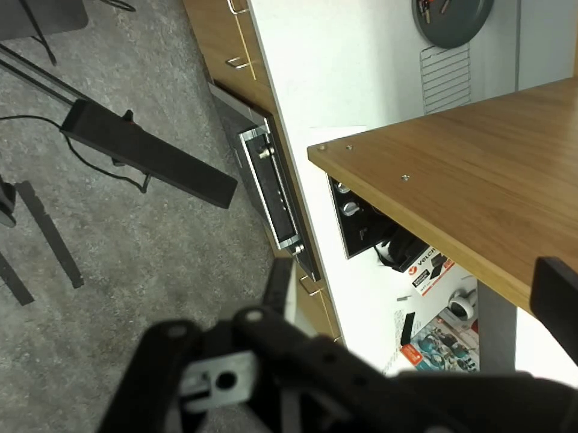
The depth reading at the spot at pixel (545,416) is 0.08m.
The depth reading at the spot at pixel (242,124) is 1.49m.
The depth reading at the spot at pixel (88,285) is 2.00m.
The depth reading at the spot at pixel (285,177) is 1.36m.
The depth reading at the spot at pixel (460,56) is 1.20m.
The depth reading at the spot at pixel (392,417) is 0.07m.
